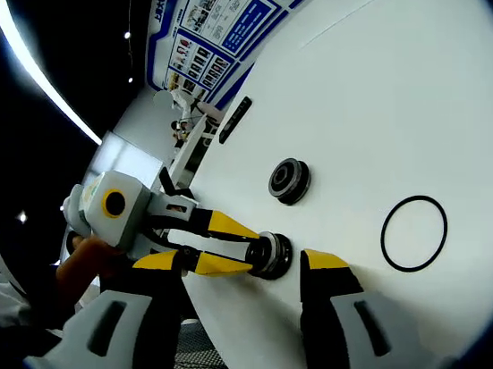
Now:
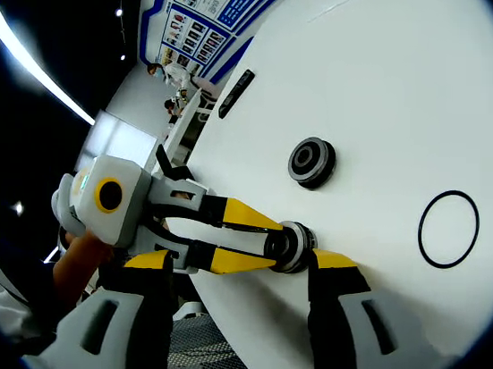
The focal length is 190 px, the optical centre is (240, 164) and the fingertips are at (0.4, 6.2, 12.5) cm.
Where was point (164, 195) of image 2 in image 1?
[161, 208]
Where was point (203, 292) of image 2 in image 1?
[194, 296]
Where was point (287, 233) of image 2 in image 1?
[263, 242]
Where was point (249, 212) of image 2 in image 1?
[230, 222]
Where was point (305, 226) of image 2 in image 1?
[283, 235]
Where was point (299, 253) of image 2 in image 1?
[272, 259]
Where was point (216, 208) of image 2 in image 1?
[204, 219]
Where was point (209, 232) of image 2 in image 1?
[198, 240]
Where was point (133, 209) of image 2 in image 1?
[134, 217]
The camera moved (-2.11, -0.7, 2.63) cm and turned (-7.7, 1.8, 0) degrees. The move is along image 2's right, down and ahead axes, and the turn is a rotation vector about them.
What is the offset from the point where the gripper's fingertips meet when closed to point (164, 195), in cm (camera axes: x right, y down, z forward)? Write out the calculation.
Same point in image 1: (161, 208)
Lens distortion: too large to triangulate
Depth by eye ≈ 15.9 cm
Right of the camera ≈ -6.9 cm
Down from the camera ≈ 2.8 cm
Offset = (right, down, depth) - fingertips = (-6.9, 2.8, 15.9) - (0.4, 6.2, 12.5) = (-7.3, -3.4, 3.4) cm
If I closed now, would that point be between the fingertips? no
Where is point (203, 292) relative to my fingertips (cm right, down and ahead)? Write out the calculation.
Same point in image 1: (194, 296)
Lens distortion: too large to triangulate
Depth by eye ≈ 21.6 cm
Right of the camera ≈ -5.2 cm
Down from the camera ≈ 17.9 cm
Offset = (right, down, depth) - fingertips = (-5.2, 17.9, 21.6) - (0.4, 6.2, 12.5) = (-5.6, 11.7, 9.1) cm
If I closed now, would that point be between the fingertips? no
